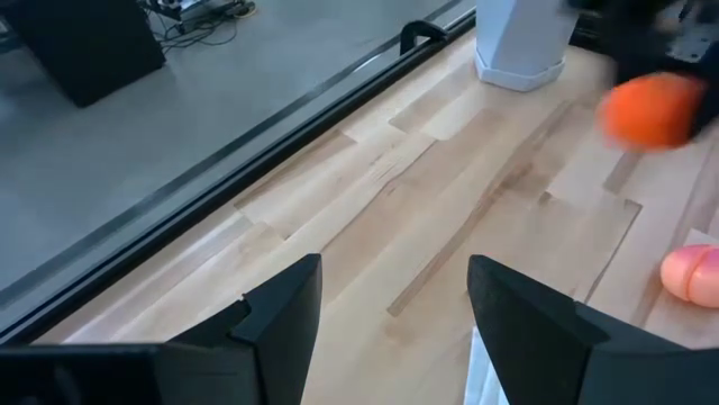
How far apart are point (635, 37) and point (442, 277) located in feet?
0.772

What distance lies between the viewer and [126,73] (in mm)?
2326

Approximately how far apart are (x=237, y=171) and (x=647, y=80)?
40.0 centimetres

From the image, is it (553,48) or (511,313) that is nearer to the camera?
(511,313)

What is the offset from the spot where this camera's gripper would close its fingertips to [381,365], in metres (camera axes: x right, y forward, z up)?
(0.006, 0.194, -0.114)

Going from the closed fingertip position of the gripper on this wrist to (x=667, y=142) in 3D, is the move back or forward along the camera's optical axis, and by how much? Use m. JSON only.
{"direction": "forward", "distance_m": 0.108}

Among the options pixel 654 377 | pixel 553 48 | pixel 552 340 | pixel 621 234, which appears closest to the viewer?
pixel 654 377

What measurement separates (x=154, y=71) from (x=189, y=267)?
260.6 cm

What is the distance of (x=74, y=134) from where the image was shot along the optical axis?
2.137 meters

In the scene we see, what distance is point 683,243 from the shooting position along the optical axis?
35.2cm

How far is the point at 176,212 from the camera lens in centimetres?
40.8

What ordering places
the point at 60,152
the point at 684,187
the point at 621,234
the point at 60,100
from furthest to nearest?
the point at 60,100 → the point at 60,152 → the point at 684,187 → the point at 621,234

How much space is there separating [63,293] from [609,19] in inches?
20.50

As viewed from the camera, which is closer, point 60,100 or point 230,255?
point 230,255

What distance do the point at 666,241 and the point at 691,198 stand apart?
0.073 metres

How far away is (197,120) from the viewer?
212.4 cm

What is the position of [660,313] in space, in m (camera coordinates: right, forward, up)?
(0.258, 0.312, -0.093)

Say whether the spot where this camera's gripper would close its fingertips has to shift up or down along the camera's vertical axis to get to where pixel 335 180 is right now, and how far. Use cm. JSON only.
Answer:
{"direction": "up", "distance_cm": 5.0}

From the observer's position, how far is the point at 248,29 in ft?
9.166

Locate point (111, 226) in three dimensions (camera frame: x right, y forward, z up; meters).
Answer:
(-1.165, 1.674, -0.095)

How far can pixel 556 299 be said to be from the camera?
75 millimetres

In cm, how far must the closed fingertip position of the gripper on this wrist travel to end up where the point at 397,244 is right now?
26.9

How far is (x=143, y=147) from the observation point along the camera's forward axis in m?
2.006

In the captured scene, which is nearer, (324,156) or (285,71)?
(324,156)

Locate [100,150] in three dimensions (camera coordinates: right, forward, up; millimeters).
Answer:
(-1476, 2027, 315)

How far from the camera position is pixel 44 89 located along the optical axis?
8.145 ft

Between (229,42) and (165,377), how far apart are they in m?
3.095
